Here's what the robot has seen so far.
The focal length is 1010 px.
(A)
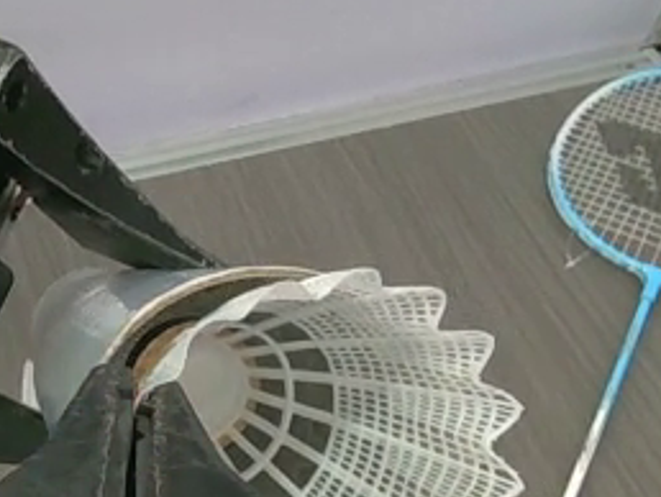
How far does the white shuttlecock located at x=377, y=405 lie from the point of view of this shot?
16.8 cm
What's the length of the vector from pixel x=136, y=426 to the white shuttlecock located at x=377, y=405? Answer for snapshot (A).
5.7 cm
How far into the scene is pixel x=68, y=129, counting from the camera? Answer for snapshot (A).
25.0 cm
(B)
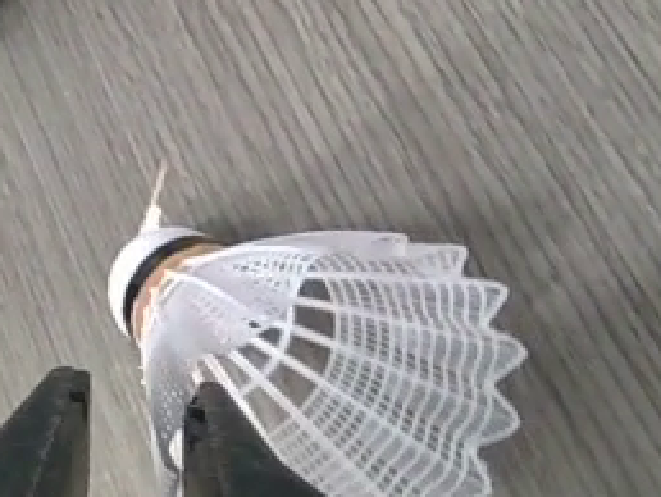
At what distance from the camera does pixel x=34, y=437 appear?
10.9 cm
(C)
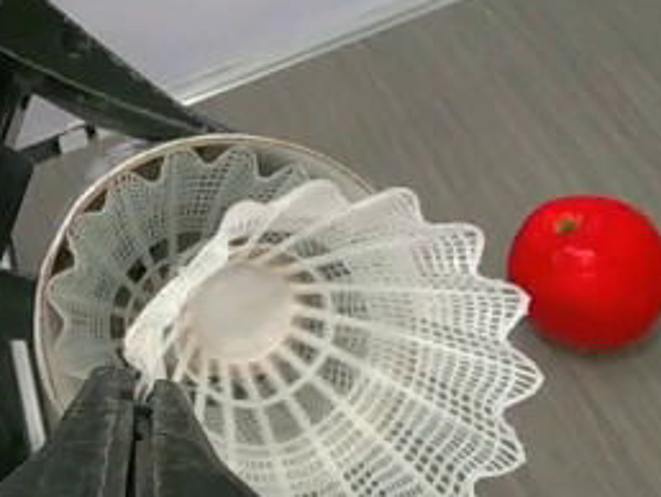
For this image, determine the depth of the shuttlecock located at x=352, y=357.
17.9 cm
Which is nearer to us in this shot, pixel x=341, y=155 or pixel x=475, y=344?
pixel x=475, y=344
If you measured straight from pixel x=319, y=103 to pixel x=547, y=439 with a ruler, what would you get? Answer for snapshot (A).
36.6 cm
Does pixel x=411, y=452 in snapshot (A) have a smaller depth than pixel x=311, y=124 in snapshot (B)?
yes
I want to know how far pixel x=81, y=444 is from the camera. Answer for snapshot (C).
10.9 cm
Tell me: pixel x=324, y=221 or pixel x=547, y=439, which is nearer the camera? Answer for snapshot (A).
pixel x=547, y=439
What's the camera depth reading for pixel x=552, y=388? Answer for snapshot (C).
54.0 cm
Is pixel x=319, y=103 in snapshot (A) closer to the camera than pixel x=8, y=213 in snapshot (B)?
no
